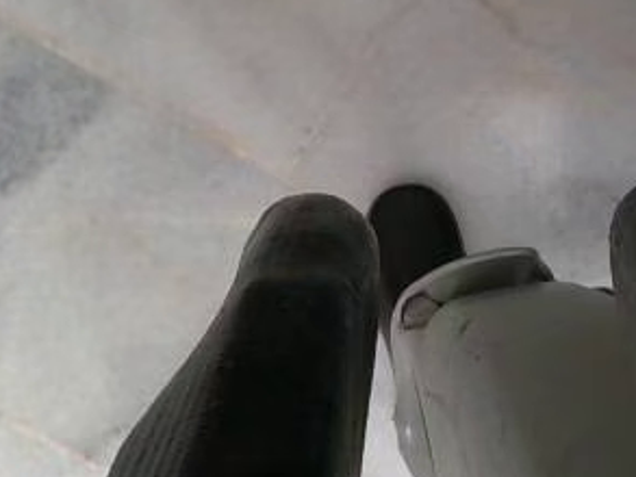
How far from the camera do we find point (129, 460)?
9.1cm

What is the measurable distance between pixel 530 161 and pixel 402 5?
145 millimetres

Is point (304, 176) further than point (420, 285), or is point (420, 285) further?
point (304, 176)

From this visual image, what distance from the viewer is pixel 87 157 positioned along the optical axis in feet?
2.145

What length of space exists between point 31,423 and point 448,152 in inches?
14.18

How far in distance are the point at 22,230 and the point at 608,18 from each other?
446 mm

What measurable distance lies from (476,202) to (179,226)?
214 millimetres

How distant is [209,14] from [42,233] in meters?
0.197

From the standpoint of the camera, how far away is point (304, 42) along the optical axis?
2.068 ft

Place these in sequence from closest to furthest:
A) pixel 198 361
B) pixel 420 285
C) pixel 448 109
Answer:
pixel 198 361 < pixel 420 285 < pixel 448 109

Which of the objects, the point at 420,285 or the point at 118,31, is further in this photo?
the point at 118,31

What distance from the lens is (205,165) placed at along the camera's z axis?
2.122 ft

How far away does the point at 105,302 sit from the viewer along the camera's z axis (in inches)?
26.20

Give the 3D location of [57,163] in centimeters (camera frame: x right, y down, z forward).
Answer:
(-18.2, -5.4, 65.7)

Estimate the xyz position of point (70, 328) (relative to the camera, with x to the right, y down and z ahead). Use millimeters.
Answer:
(-175, 64, 670)

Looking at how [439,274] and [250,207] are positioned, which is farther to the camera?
[250,207]

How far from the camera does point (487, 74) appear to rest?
62.2 centimetres

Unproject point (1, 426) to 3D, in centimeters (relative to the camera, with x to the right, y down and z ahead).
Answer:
(-22.6, 13.5, 68.4)

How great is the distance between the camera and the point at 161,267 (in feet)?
2.160

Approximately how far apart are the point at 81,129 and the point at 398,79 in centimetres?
22.7

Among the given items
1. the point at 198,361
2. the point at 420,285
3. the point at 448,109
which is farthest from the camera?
the point at 448,109

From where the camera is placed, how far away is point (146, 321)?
664 mm

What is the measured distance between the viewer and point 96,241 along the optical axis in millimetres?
661
